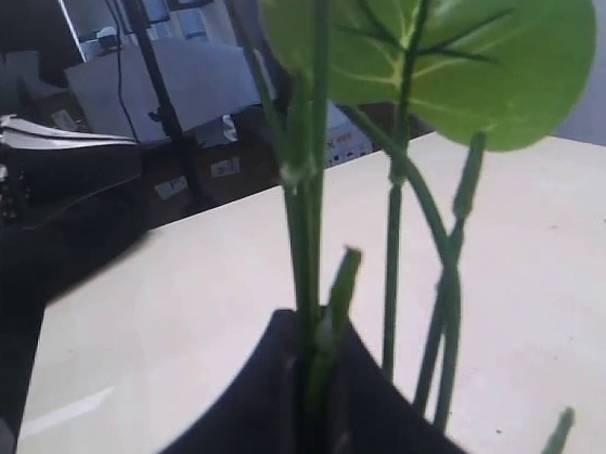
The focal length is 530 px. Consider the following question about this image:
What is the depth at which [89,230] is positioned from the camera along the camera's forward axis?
68.5 centimetres

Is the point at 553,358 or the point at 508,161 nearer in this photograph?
the point at 553,358

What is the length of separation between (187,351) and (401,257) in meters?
0.197

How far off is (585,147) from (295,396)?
2.018ft

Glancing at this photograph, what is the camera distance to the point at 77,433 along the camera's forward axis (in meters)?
0.371

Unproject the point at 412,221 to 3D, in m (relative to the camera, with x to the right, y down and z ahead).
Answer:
(0.109, -0.005, 0.529)

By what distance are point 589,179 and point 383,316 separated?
0.280 metres

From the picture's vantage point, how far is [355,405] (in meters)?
0.080

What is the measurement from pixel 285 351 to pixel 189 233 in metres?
0.566

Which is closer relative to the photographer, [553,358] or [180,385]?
[553,358]

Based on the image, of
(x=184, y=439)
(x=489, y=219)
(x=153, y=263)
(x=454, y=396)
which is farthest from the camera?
(x=153, y=263)

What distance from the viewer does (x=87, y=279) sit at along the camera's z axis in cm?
59.8

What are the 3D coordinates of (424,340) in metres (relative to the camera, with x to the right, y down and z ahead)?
(0.082, 0.077, 0.365)

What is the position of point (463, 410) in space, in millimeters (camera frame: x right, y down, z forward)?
(92, 104, 310)

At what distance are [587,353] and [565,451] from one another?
0.076 m

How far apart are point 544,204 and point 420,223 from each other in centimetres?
11.6

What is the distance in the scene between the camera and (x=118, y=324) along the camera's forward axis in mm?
490

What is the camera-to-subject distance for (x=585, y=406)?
29.2 centimetres

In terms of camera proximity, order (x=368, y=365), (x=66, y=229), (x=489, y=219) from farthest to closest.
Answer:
1. (x=66, y=229)
2. (x=489, y=219)
3. (x=368, y=365)

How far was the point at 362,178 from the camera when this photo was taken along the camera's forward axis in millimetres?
673

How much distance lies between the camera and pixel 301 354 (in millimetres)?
96

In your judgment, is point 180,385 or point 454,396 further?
point 180,385

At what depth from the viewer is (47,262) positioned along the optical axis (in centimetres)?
63.5
